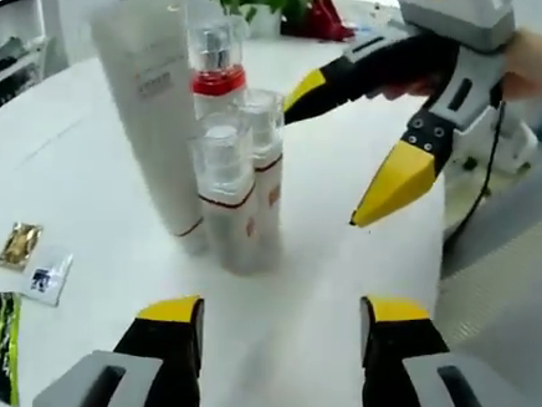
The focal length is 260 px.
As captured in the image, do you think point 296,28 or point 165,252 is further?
point 296,28

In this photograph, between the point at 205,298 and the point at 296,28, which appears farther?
the point at 296,28

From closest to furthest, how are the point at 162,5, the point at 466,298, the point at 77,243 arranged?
1. the point at 162,5
2. the point at 466,298
3. the point at 77,243

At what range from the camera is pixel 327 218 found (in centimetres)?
24.7

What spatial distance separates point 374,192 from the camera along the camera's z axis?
11.5cm

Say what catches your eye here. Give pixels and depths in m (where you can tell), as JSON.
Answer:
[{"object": "red-collared pump bottle", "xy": [219, 69], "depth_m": 0.154}, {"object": "white table", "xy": [22, 168]}, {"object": "tall white tube", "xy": [153, 93], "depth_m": 0.117}]

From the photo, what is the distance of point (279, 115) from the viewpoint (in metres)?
0.15

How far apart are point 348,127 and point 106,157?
35.0cm

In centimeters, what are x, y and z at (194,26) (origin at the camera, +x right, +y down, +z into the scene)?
(-4.7, -10.4, 12.7)

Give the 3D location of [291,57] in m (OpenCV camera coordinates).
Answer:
(0.054, -0.389, 0.630)

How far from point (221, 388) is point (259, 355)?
0.04 meters

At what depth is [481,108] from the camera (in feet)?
0.32

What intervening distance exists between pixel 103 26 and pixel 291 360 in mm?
215

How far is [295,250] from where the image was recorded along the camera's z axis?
221 millimetres

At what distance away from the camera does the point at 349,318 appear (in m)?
0.18

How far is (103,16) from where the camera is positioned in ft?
0.24

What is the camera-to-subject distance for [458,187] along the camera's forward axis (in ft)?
3.87

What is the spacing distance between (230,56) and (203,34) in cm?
2.7
